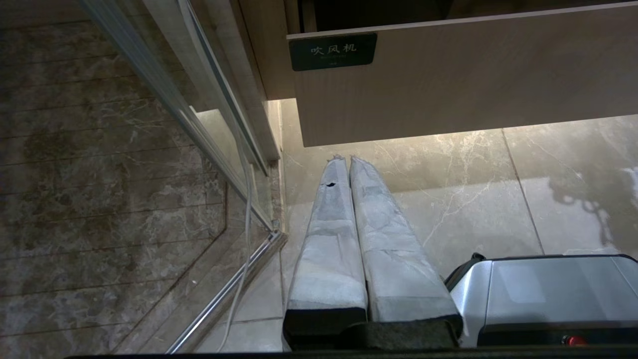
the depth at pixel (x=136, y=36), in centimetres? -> It's 20.4 cm away.
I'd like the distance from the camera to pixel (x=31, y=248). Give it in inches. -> Somewhere near 28.3 in.
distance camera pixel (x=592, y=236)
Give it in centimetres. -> Somewhere near 70.7 cm.
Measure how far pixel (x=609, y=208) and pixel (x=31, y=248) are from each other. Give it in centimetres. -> ~132.0 cm
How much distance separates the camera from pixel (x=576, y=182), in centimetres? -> Somewhere near 75.3 cm.
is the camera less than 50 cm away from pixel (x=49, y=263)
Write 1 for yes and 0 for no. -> 0
